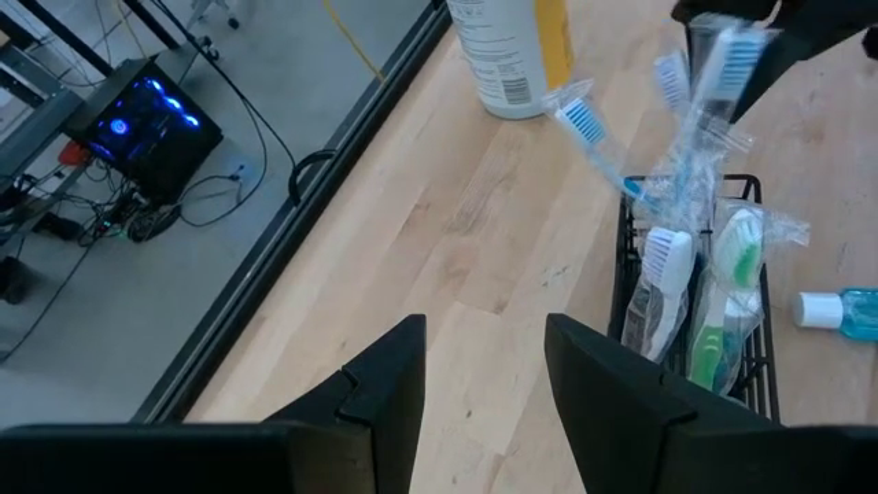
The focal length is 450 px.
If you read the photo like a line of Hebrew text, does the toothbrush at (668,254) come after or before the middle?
before
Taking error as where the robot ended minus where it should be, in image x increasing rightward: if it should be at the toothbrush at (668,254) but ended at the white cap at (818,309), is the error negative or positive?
positive
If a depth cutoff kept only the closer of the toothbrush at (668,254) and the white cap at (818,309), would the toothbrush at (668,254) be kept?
yes
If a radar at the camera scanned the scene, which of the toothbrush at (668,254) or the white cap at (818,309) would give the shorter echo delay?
the toothbrush
